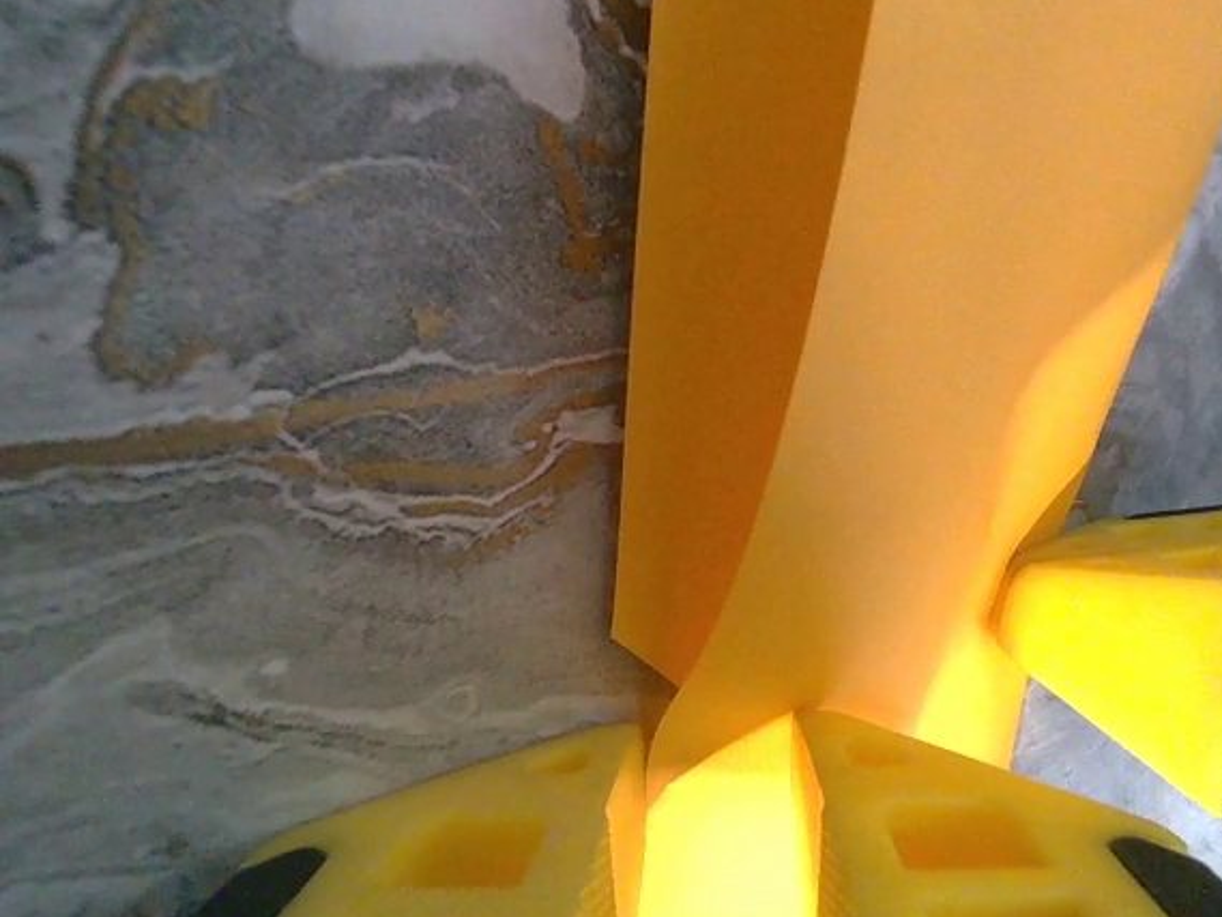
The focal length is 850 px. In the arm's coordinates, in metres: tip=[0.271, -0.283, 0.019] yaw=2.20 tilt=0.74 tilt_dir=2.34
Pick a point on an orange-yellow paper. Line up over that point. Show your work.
Orange-yellow paper: pixel (928, 140)
Where the gripper would land: (709, 758)
Error right in the picture ≈ 0.016 m
Error up in the picture ≈ 0.064 m
Picture right, in the arm's axes = (cos(yaw), sin(yaw)) = (cos(2.20), sin(2.20)) = (-0.589, 0.808)
Picture up, in the arm's axes = (-sin(yaw), cos(yaw)) = (-0.808, -0.589)
Move = error right × picture right + error up × picture up = 0.016 × (-0.589, 0.808) + 0.064 × (-0.808, -0.589) = (-0.061, -0.025) m
Goal = tip + move = (0.271, -0.283) + (-0.061, -0.025) = (0.210, -0.308) m
Length of the move = √((-0.061)² + (-0.025)²) = 0.066 m
Lined up before moving (within 0.02 m)? 0.066 ≥ 0.02, so no
